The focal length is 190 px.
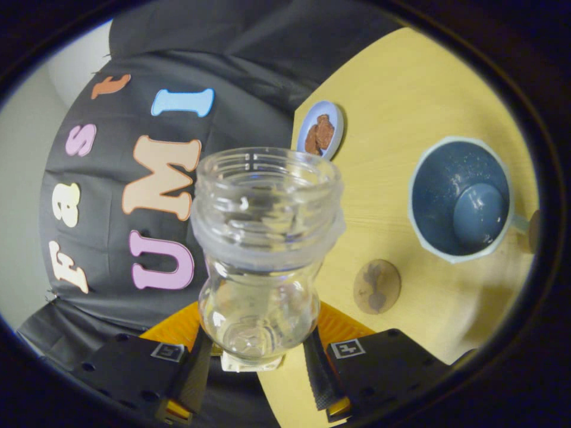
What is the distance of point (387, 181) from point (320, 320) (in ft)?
0.738

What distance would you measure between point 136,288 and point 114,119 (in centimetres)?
91.3

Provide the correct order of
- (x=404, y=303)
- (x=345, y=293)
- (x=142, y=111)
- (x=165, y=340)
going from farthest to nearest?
(x=142, y=111), (x=345, y=293), (x=404, y=303), (x=165, y=340)

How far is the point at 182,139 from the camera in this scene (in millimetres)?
624

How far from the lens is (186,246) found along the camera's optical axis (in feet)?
2.170

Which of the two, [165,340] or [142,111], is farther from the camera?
[142,111]

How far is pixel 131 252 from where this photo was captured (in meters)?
0.599

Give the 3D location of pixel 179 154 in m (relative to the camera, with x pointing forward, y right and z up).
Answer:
(0.627, -0.389, 0.266)

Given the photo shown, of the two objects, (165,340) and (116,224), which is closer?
(165,340)

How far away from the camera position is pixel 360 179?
0.304m

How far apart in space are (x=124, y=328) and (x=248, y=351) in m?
1.062

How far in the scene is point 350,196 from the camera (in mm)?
324

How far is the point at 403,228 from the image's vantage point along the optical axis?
203 millimetres

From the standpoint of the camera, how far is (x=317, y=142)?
419mm

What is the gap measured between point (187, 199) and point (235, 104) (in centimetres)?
48.3

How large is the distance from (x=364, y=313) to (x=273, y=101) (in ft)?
2.794

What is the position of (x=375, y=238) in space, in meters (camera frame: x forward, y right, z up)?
(0.246, 0.125, -0.036)

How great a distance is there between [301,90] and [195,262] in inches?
37.55

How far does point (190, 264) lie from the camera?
668mm

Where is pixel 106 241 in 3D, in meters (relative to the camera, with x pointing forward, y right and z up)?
(0.561, -0.753, -0.128)

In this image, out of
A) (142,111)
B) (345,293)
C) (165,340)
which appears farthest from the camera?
(142,111)

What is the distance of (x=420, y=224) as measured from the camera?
98mm

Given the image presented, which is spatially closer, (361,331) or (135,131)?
(361,331)
